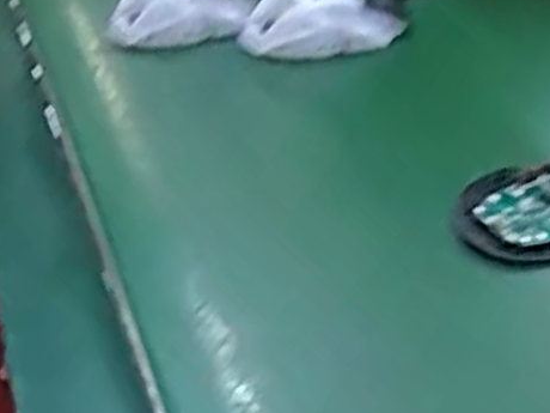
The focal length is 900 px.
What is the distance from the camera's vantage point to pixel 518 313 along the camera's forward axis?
661 mm

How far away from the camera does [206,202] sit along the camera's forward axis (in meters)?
0.69

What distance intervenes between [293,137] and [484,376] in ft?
0.77

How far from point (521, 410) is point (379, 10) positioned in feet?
1.05

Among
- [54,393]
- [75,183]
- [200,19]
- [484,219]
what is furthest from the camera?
[200,19]

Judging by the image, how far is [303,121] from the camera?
25.06 inches

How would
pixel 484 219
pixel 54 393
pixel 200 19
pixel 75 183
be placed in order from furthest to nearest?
pixel 200 19 → pixel 75 183 → pixel 484 219 → pixel 54 393

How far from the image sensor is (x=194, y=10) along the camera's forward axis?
62.4 centimetres

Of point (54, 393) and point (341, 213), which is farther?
point (341, 213)

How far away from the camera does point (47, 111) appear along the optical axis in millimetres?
566

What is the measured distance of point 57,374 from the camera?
0.39m

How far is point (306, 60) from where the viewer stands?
60.3 cm

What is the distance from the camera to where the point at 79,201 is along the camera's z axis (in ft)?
1.61

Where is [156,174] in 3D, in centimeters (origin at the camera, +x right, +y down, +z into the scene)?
(-8.9, -2.4, 68.8)

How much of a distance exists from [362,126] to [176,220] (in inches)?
6.61

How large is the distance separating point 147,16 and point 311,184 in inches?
6.33

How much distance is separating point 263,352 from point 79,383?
30.4 cm

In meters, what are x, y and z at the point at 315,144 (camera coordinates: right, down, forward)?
(0.029, -0.044, 0.640)

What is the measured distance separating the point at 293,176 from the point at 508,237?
0.802ft

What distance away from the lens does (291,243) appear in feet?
2.22

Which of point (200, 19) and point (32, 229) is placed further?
point (200, 19)

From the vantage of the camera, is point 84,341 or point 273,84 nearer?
point 84,341

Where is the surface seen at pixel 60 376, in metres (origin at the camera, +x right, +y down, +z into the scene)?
(-0.091, 0.072, 0.386)
